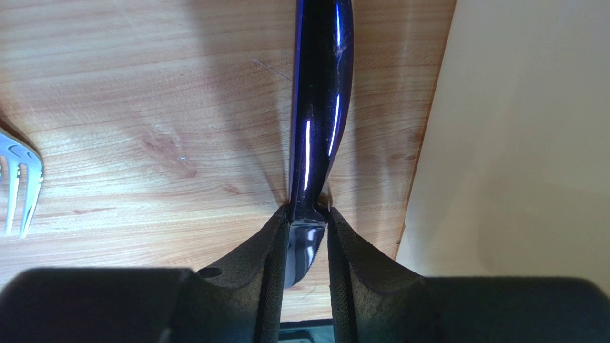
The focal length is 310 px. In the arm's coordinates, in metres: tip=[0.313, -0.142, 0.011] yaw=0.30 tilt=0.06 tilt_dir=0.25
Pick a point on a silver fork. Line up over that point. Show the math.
Silver fork: pixel (17, 151)
Spot straight below the gripper: (307, 214)
Gap right in the image ≈ -0.102 m
Gap up in the image ≈ 0.048 m
Image right, in the arm's axes = (cos(yaw), sin(yaw)) = (cos(0.30), sin(0.30)) = (0.955, 0.296)
Image up, in the arm's axes = (-sin(yaw), cos(yaw)) = (-0.296, 0.955)
Move = gap right × image right + gap up × image up = -0.102 × (0.955, 0.296) + 0.048 × (-0.296, 0.955) = (-0.112, 0.016) m
Goal = tip + move = (0.313, -0.142) + (-0.112, 0.016) = (0.201, -0.126) m
Distance to move = √((-0.112)² + 0.016²) = 0.113 m
Lined up before moving (within 0.02 m)? 0.113 ≥ 0.02, so no
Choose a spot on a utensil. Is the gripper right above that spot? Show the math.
Utensil: pixel (325, 23)
Spot straight below the gripper: (307, 214)
Gap right in the image ≈ 0.004 m
Gap up in the image ≈ 0.092 m
Image right, in the arm's axes = (cos(yaw), sin(yaw)) = (cos(0.30), sin(0.30)) = (0.955, 0.296)
Image up, in the arm's axes = (-sin(yaw), cos(yaw)) = (-0.296, 0.955)
Move = gap right × image right + gap up × image up = 0.004 × (0.955, 0.296) + 0.092 × (-0.296, 0.955) = (-0.023, 0.089) m
Goal = tip + move = (0.313, -0.142) + (-0.023, 0.089) = (0.290, -0.053) m
Distance to move = √((-0.023)² + 0.089²) = 0.092 m
Lined up (within 0.02 m)? 0.092 ≥ 0.02, so no
